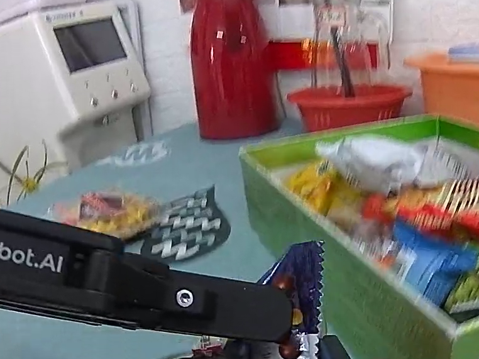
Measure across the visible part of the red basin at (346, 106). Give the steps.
Actual size ~ 15.6 cm
Opposite edges: (299, 111), (409, 94)
Size in pixels = sqrt((409 - 299)**2 + (111 - 94)**2) = 111 px
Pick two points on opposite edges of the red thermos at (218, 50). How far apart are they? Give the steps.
Actual size ~ 12.5 cm
Opposite edges: (190, 54), (268, 45)
Size in pixels = sqrt((268 - 190)**2 + (54 - 45)**2) = 79 px
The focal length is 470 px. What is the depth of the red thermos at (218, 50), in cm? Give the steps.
Distance = focal length * actual size / size in pixels = 470 * 12.5 / 79 = 74.4 cm
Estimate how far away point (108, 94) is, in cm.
79.0
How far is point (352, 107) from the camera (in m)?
0.60
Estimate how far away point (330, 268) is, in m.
0.24
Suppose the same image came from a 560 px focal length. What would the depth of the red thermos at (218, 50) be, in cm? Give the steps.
Distance = focal length * actual size / size in pixels = 560 * 12.5 / 79 = 88.6 cm
